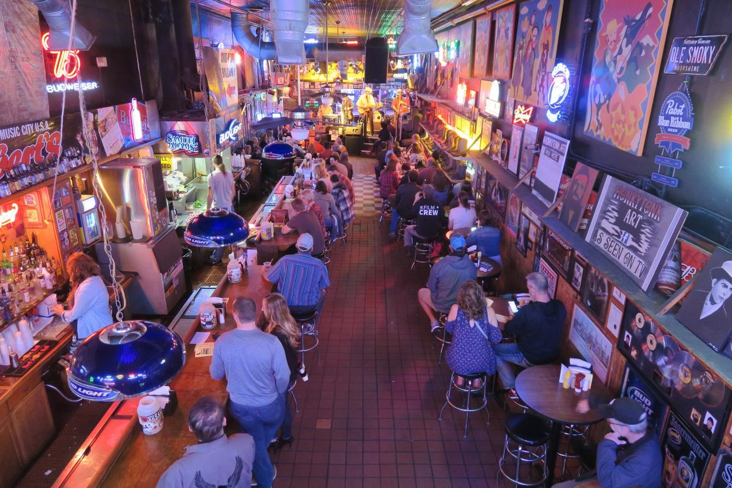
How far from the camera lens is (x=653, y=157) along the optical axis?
11.9 ft

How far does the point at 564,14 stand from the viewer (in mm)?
5336

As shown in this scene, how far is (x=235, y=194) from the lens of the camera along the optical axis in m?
11.1

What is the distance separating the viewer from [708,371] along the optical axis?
2896mm

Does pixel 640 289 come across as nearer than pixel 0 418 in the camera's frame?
Yes

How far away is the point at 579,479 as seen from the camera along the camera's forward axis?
357cm

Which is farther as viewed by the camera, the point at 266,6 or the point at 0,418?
the point at 266,6

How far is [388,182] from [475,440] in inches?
282

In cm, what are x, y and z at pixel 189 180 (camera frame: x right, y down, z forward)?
(-394, -141, 1105)

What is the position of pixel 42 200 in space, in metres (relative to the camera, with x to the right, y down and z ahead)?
(-3.83, -0.52, 5.86)

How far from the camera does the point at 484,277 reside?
6289 mm

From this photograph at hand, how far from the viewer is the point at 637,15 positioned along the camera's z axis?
3707 mm

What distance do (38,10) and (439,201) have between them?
21.4ft

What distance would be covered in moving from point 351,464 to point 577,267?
9.16 ft

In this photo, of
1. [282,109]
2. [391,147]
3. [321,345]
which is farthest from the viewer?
[282,109]

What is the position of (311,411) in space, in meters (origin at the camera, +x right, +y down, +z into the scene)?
(-0.57, 1.77, 5.21)

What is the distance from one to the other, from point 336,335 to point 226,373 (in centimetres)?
294

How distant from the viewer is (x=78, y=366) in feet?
7.64

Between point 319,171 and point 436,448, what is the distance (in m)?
6.15

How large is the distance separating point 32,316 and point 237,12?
8.07 m

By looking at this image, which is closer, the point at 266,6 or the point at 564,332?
the point at 564,332

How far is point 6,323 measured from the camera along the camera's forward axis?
4891 mm

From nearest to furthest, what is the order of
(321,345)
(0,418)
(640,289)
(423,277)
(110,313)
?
(640,289) → (0,418) → (110,313) → (321,345) → (423,277)
